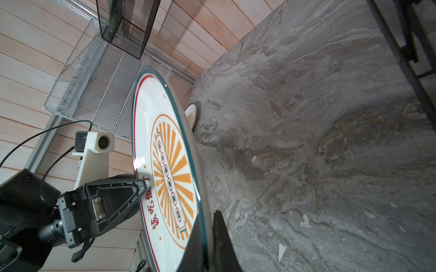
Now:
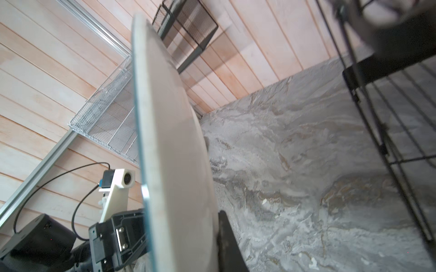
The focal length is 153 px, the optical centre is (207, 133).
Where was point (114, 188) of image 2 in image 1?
moved
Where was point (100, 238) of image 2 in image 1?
moved
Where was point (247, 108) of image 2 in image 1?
[237, 56]
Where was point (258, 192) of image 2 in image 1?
[247, 149]
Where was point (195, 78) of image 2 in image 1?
[177, 34]
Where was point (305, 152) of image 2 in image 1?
[301, 92]
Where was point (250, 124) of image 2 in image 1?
[239, 75]
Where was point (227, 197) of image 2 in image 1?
[218, 160]
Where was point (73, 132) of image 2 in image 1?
[58, 116]
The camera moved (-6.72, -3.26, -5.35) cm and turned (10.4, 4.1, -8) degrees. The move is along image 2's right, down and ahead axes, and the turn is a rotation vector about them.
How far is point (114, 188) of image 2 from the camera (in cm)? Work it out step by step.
Same point in image 1: it moved, so can't triangulate
Estimated depth ≈ 26.0 cm
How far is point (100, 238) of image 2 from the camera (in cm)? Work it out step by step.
Same point in image 1: it moved, so can't triangulate
Estimated depth ≈ 20.8 cm
